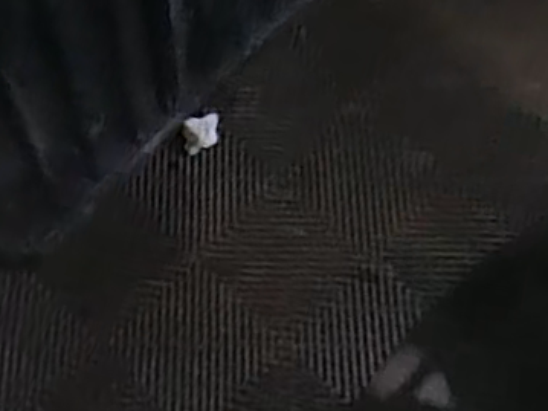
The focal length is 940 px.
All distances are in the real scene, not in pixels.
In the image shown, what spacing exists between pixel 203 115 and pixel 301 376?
462 millimetres

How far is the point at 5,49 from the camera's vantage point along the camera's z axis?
112.2cm

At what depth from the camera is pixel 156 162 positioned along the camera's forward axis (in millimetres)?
1542

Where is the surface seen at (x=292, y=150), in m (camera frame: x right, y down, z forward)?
(0.030, -0.098, 1.663)

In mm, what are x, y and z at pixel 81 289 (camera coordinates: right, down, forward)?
(-302, 131, 1459)

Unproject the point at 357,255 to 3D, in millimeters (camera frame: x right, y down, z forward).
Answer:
(127, 77, 1478)

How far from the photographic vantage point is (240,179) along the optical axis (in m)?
1.560

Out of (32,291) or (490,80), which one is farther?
(490,80)

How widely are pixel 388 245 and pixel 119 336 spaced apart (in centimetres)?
44.5

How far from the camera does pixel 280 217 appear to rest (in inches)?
60.26

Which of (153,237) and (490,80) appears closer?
(153,237)

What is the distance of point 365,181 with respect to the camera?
1.565 m

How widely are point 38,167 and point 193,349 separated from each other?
37.5cm

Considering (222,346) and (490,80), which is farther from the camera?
(490,80)

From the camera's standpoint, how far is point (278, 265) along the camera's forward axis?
1.470m

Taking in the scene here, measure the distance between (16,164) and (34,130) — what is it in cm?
5.3

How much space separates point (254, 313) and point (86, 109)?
404 mm

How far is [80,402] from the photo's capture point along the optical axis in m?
1.421

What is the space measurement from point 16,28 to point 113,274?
1.565 ft

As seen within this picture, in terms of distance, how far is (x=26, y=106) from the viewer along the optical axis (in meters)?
1.220

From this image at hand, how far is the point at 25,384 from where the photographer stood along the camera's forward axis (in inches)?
55.82
